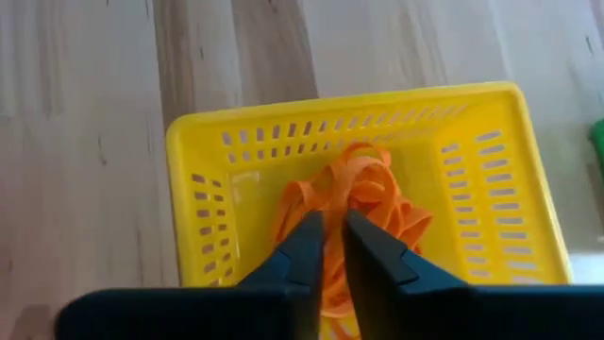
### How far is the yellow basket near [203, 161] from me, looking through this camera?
12.8cm

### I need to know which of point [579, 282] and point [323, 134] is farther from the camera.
point [579, 282]

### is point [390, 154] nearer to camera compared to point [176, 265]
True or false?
false

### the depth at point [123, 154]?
15.8cm

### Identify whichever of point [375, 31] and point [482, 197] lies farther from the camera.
point [375, 31]

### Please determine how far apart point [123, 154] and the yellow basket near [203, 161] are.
6.0cm

